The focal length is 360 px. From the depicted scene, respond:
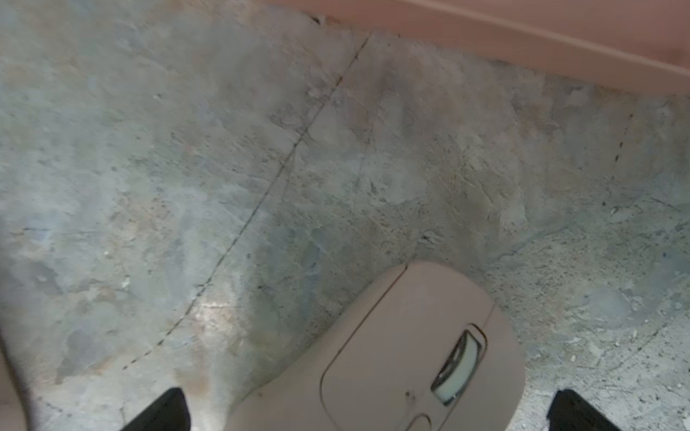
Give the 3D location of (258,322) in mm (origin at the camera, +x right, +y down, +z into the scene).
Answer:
(-30, 35, 130)

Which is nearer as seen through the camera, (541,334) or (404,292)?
(404,292)

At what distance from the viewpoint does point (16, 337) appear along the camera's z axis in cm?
12.9

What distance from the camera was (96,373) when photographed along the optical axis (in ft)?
0.429

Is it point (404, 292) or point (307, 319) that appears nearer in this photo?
point (404, 292)

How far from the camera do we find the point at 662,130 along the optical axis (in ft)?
0.408

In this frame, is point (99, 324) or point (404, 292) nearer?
point (404, 292)

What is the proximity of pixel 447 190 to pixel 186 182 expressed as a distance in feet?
0.290

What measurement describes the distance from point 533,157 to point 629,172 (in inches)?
1.42

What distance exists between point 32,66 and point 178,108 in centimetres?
4.6

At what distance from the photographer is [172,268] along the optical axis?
127 millimetres

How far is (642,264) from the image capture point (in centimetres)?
13.0

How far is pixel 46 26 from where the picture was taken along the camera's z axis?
4.63 inches

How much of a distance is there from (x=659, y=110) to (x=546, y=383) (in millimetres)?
100

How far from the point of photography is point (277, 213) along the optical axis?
0.126m

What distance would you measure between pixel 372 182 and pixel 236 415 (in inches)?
3.32

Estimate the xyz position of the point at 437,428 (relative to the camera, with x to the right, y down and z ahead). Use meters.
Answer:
(0.026, 0.056, 0.104)

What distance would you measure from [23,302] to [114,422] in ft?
0.159

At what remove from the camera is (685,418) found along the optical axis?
0.450 ft

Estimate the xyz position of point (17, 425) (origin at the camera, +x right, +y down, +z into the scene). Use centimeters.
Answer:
(-10.7, 6.4, 12.6)

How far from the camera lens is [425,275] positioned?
0.360ft
